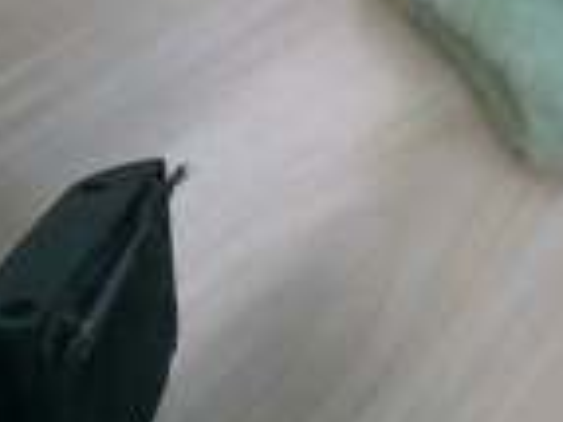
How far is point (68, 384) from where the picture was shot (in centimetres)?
7.0

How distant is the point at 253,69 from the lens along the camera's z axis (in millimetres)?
163

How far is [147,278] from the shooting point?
9.0cm

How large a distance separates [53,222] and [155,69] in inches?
3.10

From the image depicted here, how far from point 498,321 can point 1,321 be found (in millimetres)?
102

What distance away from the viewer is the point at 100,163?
0.489ft

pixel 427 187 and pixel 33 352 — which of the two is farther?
pixel 427 187

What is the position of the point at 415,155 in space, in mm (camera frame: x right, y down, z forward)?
(26, -11, 162)

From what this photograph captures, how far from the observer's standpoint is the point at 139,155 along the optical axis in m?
0.151

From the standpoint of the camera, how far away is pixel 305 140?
159 mm

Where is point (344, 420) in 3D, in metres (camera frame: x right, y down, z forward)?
(0.010, 0.033, 0.139)

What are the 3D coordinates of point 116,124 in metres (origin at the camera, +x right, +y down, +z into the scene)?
(-0.029, -0.015, 0.153)

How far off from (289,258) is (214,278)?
0.044ft

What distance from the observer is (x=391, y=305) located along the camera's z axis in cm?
14.8

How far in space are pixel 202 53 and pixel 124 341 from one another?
0.090 m

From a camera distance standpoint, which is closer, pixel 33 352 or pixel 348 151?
pixel 33 352

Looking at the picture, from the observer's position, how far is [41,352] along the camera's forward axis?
68mm

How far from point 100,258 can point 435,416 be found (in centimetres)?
7.9

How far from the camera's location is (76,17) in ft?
0.526

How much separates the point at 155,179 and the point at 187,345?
4.9cm
